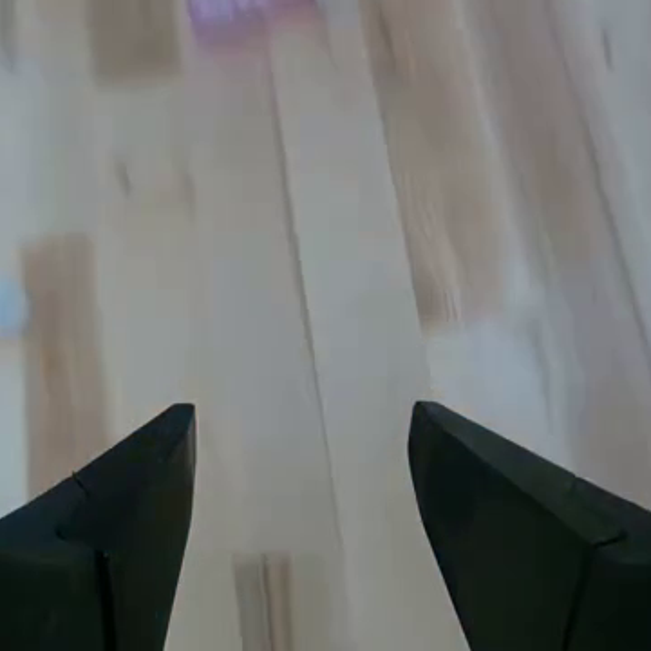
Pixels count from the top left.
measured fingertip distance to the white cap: 196 mm
